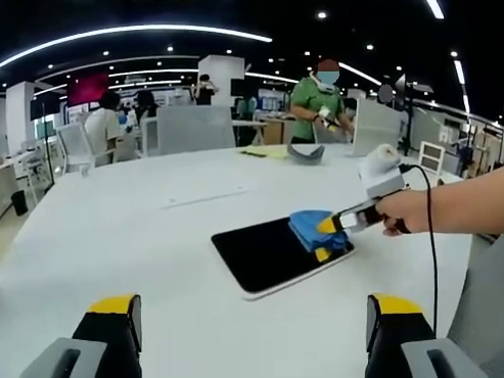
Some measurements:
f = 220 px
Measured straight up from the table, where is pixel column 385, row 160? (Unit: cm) approx. 18.1 centimeters
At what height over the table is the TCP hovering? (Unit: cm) approx. 13.5 centimeters
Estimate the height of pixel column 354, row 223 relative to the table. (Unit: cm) approx. 7.0 centimeters
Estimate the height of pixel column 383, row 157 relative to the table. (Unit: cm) approx. 18.4 centimeters
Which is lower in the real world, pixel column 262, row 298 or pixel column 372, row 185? pixel column 262, row 298
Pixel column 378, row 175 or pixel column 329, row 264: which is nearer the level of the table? pixel column 329, row 264
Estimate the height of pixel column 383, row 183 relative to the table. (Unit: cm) approx. 14.6 centimeters
